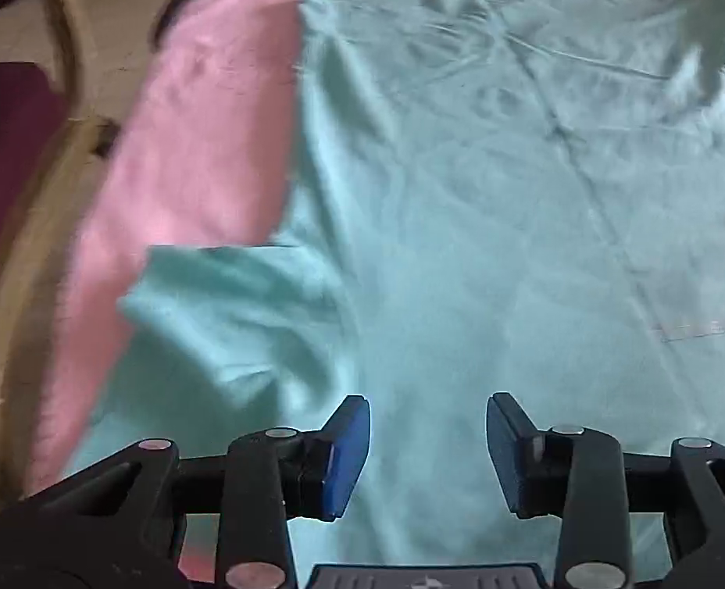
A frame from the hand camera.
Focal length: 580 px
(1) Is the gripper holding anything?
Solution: No, there is nothing between its jaws.
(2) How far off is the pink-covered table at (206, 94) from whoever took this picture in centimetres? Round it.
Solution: 38 cm
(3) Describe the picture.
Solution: A black two-fingered gripper is above a teal garment or cloth spread over a pink surface, with part of a wooden-framed chair at the left.
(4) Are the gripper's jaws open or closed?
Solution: The gripper's jaws are open.
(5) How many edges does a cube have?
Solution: A cube has twelve edges.
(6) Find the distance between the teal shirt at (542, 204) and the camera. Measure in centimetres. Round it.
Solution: 29 cm
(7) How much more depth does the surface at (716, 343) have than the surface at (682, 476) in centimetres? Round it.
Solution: 15 cm
